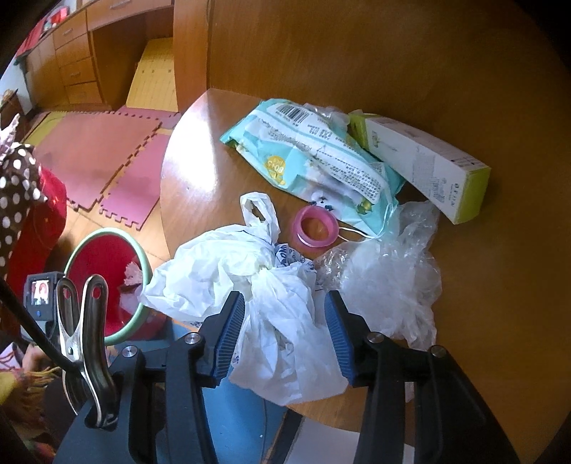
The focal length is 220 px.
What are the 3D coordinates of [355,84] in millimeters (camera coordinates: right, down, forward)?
(103, -227, 250)

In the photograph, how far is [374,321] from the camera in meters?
0.161

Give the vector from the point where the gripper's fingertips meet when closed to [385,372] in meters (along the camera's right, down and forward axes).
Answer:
(0.033, 0.008, -0.071)

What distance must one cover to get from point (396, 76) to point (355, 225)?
227mm

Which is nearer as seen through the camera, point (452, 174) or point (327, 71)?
point (452, 174)

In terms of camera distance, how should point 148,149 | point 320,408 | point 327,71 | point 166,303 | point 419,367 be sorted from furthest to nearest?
point 148,149 > point 327,71 > point 320,408 > point 166,303 > point 419,367

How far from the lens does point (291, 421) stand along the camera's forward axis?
472 millimetres

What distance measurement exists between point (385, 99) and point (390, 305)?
28.6cm

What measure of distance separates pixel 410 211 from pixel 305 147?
5.24 inches

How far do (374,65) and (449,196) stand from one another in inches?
8.41

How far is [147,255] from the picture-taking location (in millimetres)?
617

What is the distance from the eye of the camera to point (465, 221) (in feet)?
0.491

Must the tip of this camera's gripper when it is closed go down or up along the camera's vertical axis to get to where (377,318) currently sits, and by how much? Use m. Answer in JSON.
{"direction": "down", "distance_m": 0.028}

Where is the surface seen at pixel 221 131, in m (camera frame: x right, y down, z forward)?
(-0.086, -0.147, 0.264)

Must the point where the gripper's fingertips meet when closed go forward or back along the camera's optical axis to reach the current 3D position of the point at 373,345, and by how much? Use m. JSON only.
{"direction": "back", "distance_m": 0.057}

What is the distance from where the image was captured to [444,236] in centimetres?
22.2

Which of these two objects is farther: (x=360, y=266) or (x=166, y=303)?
(x=360, y=266)

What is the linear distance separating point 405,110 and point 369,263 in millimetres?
248

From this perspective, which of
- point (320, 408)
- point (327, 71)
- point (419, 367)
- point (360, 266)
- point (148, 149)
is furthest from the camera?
point (148, 149)

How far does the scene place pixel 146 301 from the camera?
0.127m

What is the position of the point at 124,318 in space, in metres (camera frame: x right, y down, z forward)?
(-0.476, 0.233, 0.491)

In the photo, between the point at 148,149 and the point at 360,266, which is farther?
the point at 148,149

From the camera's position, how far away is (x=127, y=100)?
33.87 inches

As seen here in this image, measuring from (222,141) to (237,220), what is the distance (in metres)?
0.114

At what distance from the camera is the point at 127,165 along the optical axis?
0.731 meters

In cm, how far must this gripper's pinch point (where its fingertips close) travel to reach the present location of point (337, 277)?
8.4

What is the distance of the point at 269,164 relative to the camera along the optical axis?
219 mm
